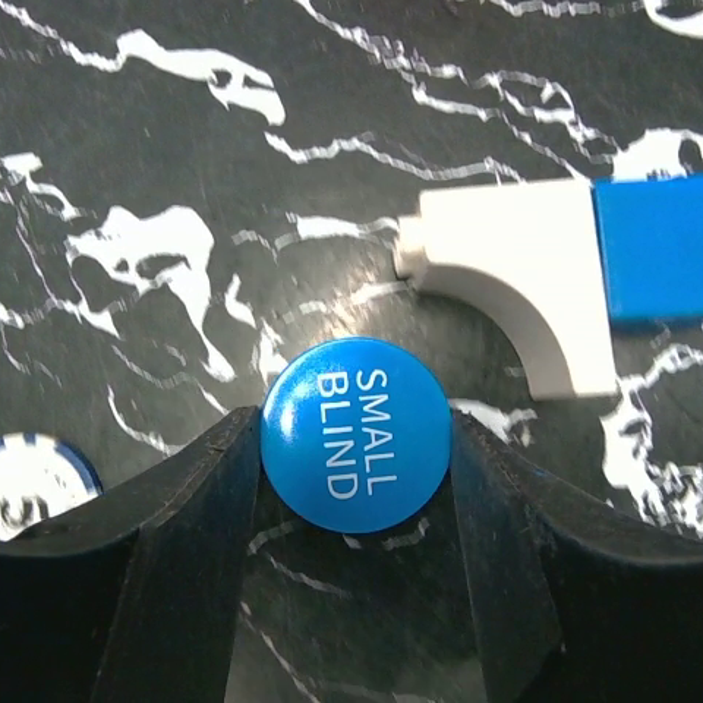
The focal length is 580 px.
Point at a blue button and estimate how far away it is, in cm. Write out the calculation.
Pixel: (355, 431)
Opposite edges: (355, 339), (355, 532)
Apparent size = 532 - 339 = 193 px
Real size: about 4.8 cm
Depth = focal length * real size / apparent size = 580 * 4.8 / 193 = 14.4 cm
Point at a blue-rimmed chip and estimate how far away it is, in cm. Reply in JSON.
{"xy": [24, 479], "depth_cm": 15.0}
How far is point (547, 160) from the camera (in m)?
0.162
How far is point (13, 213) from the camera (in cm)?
15.8
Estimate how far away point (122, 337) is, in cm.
15.5
